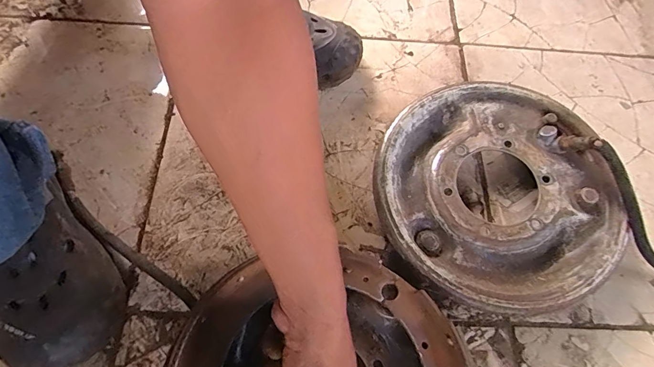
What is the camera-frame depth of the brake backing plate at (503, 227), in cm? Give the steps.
Edge pixels: (374, 198), (622, 198)
Physical size across the line of sight ≈ 28.2 cm
Size in pixels = 622 − 374 = 248 px
Focal length ≈ 380 px
Distance = focal length × physical size ÷ size in pixels = 380 × 28.2 ÷ 248 = 43.2 cm
